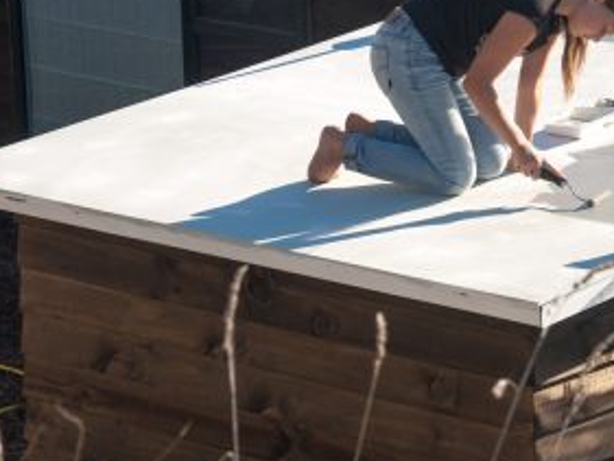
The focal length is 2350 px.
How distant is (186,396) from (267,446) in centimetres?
35

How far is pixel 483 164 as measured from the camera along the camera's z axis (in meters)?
8.13

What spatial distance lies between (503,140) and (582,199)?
331mm

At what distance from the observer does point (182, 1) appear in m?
13.6

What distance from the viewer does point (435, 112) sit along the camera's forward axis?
7944 mm

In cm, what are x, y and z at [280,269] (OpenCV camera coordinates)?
(-8, 12, 741)

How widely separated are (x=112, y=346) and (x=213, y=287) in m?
0.60

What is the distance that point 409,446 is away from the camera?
7.36 m

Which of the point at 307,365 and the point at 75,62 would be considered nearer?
the point at 307,365

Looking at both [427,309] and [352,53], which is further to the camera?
[352,53]

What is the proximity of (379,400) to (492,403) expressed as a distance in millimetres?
488

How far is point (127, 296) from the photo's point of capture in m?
8.04

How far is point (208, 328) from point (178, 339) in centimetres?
16

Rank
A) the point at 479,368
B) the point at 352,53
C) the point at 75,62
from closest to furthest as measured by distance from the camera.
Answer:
the point at 479,368, the point at 352,53, the point at 75,62

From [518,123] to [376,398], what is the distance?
1316 millimetres

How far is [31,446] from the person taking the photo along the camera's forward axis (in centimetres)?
846

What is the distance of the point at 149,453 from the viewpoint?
8128 mm

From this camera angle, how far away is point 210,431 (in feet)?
26.1

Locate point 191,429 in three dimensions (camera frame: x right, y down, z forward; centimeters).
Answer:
(-39, 67, 799)

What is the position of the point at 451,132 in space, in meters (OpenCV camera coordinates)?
(0.49, -0.33, 7.92)

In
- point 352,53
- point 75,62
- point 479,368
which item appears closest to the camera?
point 479,368

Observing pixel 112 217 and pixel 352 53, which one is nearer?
pixel 112 217

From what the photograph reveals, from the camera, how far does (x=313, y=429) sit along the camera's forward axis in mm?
7660
